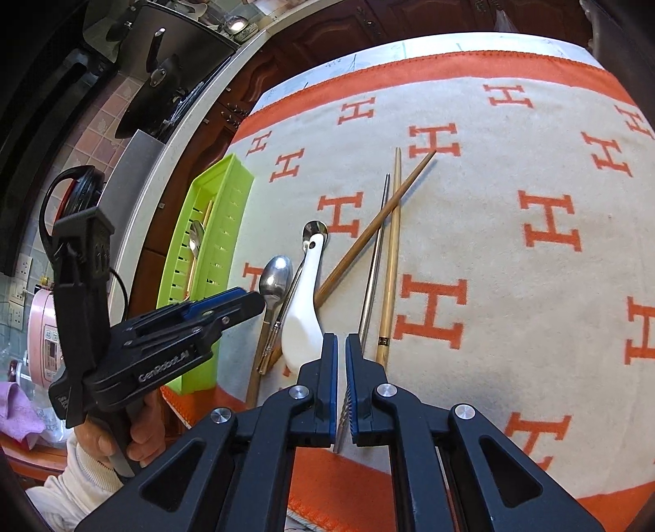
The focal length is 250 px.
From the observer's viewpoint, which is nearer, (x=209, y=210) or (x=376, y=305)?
(x=376, y=305)

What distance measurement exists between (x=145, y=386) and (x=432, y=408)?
0.438ft

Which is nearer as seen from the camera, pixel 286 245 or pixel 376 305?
pixel 376 305

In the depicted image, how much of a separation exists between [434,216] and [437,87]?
6.81 inches

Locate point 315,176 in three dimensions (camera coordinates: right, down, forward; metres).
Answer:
(-0.025, -0.109, 0.248)

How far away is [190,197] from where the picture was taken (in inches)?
12.94

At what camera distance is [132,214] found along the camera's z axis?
1.244 feet

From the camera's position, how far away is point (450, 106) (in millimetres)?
187

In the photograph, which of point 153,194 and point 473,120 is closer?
point 473,120

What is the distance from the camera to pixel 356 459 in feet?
0.49

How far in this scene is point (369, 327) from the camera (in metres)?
0.17

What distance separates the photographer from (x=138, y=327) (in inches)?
5.77

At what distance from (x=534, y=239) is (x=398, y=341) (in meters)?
0.12

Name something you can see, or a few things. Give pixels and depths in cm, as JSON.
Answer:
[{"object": "white spoon", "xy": [305, 315], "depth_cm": 18.3}, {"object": "metal chopstick", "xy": [371, 295], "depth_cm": 17.9}]

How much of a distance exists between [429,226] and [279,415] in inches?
6.16

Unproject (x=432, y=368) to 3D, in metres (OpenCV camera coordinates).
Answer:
(0.060, 0.056, 0.145)

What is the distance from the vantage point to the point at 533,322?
0.390 ft

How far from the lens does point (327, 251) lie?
212mm
